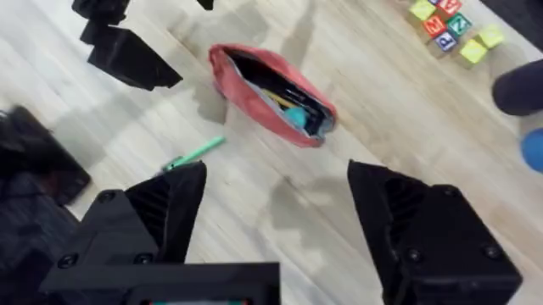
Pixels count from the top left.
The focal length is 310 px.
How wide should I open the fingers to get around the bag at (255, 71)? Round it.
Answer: Something like 10 centimeters.
